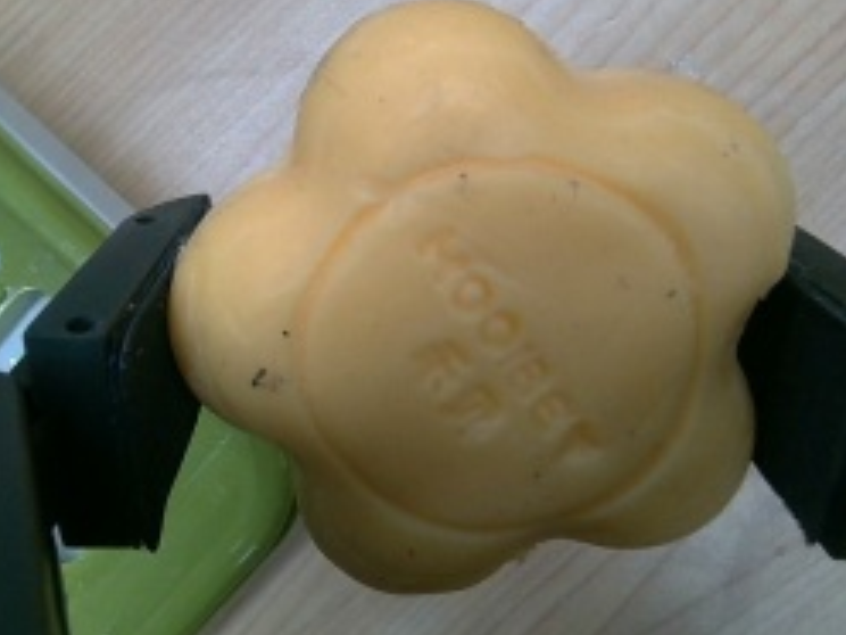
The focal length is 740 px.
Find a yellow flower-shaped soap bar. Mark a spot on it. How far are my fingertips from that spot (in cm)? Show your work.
Where the fingertips would meet: at (441, 252), depth ≈ 11.2 cm
Yellow flower-shaped soap bar: at (469, 291), depth ≈ 6.1 cm
Ahead = object depth - fingertip depth = 6.1 - 11.2 = -5.1 cm
Right of the fingertips ≈ -0.2 cm
Down from the fingertips ≈ 0.2 cm
Straight-line distance = √(ahead² + right² + down²) = √((-5.1)² + (-0.2)² + 0.2²) = 5.1 cm
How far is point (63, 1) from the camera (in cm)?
16.3
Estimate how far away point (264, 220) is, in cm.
6.7
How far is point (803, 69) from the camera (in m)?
0.147
